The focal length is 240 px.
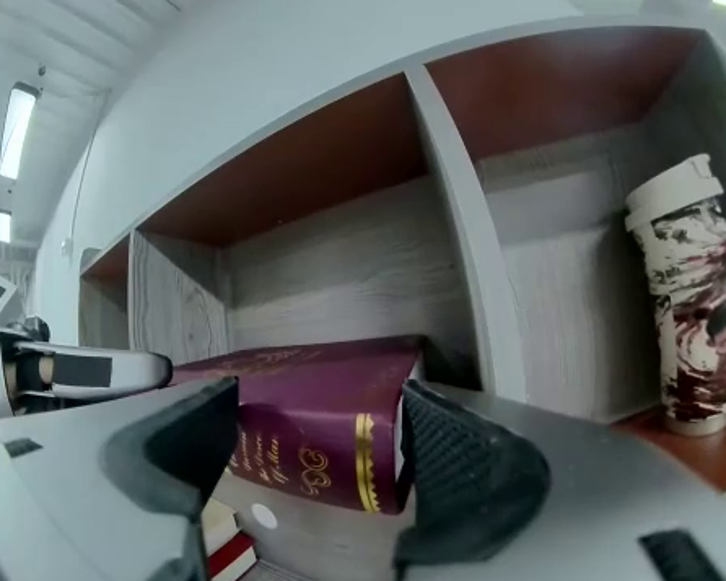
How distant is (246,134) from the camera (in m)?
0.334

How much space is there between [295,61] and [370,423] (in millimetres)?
512

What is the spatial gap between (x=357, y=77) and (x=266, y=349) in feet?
0.662

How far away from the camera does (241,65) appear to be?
0.354m

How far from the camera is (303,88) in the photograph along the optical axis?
301mm

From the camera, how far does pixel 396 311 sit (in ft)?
0.786

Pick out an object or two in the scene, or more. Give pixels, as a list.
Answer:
- patterned cup (691, 298)
- small red-and-white book (230, 555)

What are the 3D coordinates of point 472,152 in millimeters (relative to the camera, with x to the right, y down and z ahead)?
(101, -119, 193)

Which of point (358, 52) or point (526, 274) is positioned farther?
point (358, 52)

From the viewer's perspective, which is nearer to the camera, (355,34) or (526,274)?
(526,274)

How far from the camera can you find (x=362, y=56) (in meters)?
0.271

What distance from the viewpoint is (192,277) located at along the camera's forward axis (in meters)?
0.265

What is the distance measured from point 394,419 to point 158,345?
0.262 metres

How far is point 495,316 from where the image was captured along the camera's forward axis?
0.304 feet

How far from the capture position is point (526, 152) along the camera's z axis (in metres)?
0.195

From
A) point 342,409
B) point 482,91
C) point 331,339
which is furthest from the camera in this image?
point 331,339

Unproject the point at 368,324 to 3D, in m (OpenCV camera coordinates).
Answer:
(0.006, 0.034, 0.248)

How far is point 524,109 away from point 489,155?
0.062 metres
